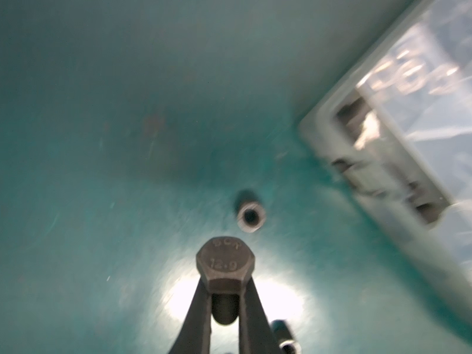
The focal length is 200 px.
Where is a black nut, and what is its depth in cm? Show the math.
Pixel: (228, 279)
Edge pixels: (196, 264), (254, 265)
Span in pixels = √((254 − 196)² + (265 − 264)²) = 58 px
True span ≈ 2.1 cm
Depth = focal length × true span ÷ span in pixels = 200 × 2.1 ÷ 58 = 7.2 cm
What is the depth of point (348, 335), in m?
0.175
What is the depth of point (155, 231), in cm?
16.1
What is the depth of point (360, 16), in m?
0.165
